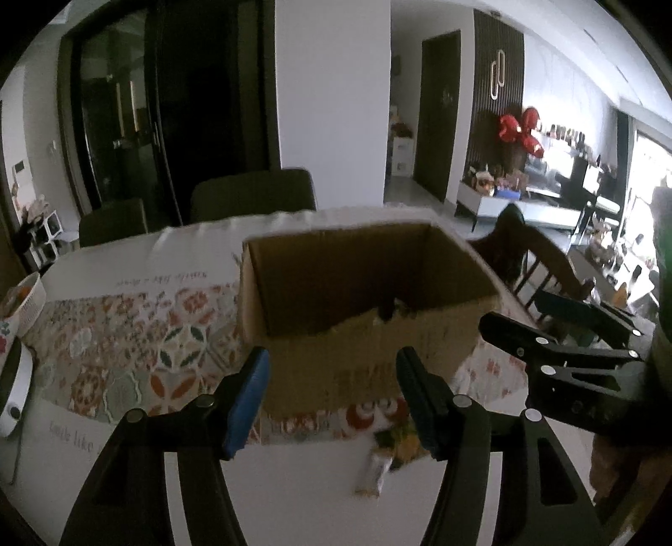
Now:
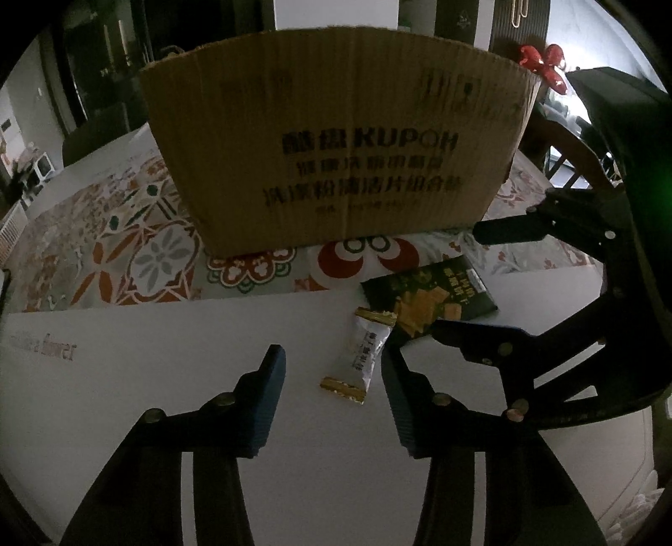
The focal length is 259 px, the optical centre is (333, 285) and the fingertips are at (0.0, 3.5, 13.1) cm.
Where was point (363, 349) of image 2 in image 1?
[377, 474]
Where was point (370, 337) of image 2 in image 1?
[380, 467]
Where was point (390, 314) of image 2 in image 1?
[391, 451]
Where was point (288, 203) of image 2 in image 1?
[331, 395]
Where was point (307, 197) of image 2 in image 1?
[342, 392]
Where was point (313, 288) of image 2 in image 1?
[344, 437]
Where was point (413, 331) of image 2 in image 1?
[405, 460]
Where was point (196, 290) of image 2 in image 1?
[264, 437]
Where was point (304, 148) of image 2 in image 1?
[345, 376]
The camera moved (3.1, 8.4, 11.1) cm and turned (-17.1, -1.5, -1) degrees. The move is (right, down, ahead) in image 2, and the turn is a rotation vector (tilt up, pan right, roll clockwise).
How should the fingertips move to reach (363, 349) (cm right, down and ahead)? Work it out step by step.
In image 1: (377, 474)
Lens distortion: too large to triangulate
Depth: about 14.0 cm
Right of the camera: about 1.7 cm
Down from the camera: about 3.6 cm
From the fingertips = (right, down, depth) - fingertips = (1.7, 3.6, 14.0) - (0.0, 3.5, 13.1) = (1.7, 0.1, 0.9) cm
Would closing now pinch that exact spot? maybe
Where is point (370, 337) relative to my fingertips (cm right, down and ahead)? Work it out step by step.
In image 1: (380, 467)
Lens distortion: too large to triangulate
Depth: about 14.4 cm
Right of the camera = (x - centre x) * depth / focal length = (370 - 333) * 14.4 / 259 = 2.1 cm
Down from the camera = (y - centre y) * depth / focal length = (337 - 285) * 14.4 / 259 = 2.9 cm
From the fingertips = (right, down, depth) - fingertips = (2.1, 2.9, 14.4) - (0.0, 3.5, 13.1) = (2.1, -0.6, 1.3) cm
Would closing now pinch that exact spot? maybe
